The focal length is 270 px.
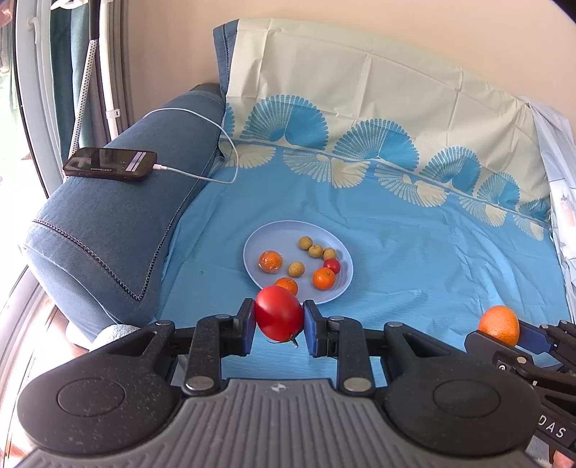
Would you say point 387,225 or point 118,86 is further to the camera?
point 118,86

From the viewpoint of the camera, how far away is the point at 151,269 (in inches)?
14.97

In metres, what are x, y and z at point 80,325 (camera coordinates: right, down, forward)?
(-0.318, 0.133, 0.323)

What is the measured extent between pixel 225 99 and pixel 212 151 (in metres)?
0.186

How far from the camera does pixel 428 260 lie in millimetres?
538

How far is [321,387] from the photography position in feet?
0.197

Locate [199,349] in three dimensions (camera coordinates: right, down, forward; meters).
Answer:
(-0.026, 0.034, 0.077)

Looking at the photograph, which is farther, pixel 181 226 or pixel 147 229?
pixel 181 226

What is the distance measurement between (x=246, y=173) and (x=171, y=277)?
14.29 inches

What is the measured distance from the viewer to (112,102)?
644 millimetres

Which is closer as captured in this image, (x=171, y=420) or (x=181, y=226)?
(x=171, y=420)

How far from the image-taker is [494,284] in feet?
1.632

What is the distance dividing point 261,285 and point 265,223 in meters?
0.160

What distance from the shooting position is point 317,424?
0.047 m

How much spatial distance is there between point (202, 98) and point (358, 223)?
546mm

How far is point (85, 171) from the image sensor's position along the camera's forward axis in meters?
0.322

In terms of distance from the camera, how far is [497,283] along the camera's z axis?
50.1 centimetres
